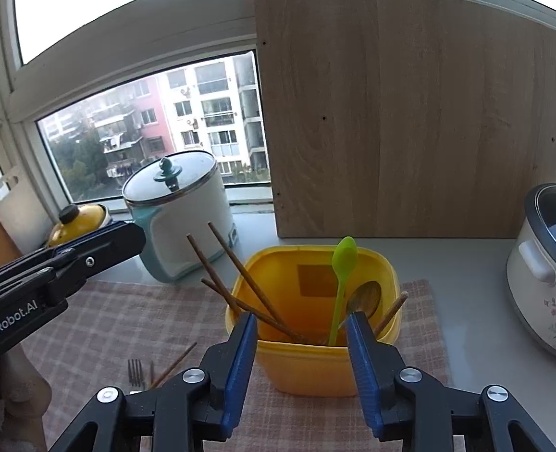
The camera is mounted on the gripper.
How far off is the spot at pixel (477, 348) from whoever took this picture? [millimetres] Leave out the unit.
294
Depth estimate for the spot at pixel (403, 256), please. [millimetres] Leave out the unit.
449
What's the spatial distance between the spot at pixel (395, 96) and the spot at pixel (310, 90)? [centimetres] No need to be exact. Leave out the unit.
12
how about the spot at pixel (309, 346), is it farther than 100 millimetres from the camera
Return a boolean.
true
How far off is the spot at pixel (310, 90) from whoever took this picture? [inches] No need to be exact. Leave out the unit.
15
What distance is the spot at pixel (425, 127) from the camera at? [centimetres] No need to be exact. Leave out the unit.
38
